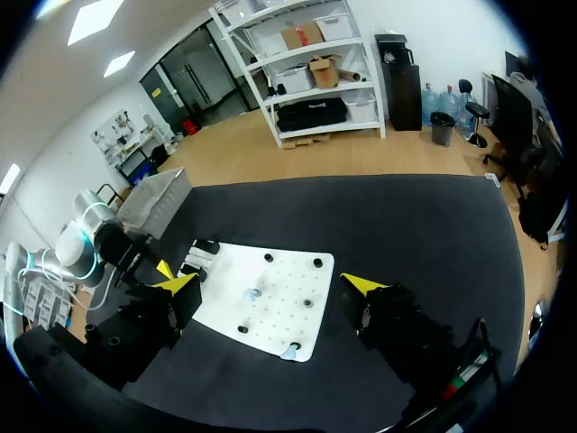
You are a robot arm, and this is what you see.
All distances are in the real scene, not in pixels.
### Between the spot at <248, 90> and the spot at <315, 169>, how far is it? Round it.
2.7 meters

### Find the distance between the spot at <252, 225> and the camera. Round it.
0.4 meters

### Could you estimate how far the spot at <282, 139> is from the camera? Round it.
2.1 meters

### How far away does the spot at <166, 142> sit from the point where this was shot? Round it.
3.9 meters

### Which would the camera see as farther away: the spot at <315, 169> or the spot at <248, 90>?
The spot at <248, 90>

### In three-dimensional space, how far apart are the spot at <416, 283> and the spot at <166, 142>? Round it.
5.1 meters

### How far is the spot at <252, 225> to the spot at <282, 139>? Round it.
2.0 meters

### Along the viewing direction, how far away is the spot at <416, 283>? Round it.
0.2 meters

